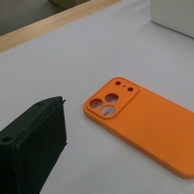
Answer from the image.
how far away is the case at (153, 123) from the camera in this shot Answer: 22.4 centimetres
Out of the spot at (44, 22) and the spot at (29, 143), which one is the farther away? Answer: the spot at (44, 22)
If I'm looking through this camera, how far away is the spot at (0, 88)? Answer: 31.0 centimetres
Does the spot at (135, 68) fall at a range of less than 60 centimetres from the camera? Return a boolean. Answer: true
